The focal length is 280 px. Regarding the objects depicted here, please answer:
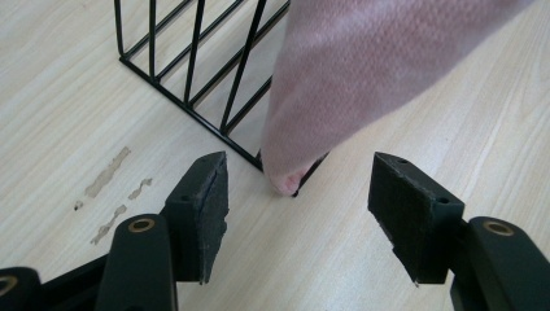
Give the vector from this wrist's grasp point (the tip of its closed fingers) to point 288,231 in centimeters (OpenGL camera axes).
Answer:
(-0.1, -4.2, -7.1)

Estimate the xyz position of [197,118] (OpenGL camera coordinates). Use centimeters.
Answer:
(-5.4, 2.6, -19.8)

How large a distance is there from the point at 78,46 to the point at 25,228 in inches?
5.31

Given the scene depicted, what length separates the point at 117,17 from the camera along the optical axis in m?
0.181

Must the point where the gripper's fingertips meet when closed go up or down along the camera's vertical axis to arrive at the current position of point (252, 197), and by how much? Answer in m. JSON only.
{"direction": "down", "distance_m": 0.021}

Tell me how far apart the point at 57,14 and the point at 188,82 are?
5.43 inches

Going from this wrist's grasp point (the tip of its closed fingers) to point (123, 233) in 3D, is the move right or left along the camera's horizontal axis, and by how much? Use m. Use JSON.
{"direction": "left", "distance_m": 0.045}

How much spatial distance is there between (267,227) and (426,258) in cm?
12.0

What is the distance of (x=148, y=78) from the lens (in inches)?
8.03

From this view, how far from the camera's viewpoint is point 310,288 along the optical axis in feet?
0.580

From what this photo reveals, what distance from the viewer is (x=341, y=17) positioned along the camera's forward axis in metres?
0.078

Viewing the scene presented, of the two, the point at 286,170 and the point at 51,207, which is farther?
the point at 51,207

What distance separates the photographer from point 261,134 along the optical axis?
0.202 metres

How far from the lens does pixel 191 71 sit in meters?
0.173

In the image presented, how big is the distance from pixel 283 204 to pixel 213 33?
0.144 m

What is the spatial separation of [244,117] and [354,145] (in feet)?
0.269

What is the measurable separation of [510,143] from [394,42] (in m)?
0.206

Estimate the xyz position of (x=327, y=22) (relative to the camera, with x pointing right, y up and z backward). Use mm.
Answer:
(15, 39, -82)

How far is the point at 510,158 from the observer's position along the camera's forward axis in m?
0.207

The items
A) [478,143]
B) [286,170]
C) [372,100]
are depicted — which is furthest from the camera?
[478,143]

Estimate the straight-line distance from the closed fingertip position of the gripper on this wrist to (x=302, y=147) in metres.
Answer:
0.011

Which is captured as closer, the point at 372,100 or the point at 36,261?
the point at 372,100

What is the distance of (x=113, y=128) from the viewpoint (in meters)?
0.195

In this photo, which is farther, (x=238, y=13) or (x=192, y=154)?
(x=238, y=13)

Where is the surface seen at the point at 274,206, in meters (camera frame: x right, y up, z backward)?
(-0.001, -0.034, -0.188)

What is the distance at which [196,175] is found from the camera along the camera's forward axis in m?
0.086

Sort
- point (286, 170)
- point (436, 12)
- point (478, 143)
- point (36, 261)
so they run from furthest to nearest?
1. point (478, 143)
2. point (36, 261)
3. point (286, 170)
4. point (436, 12)
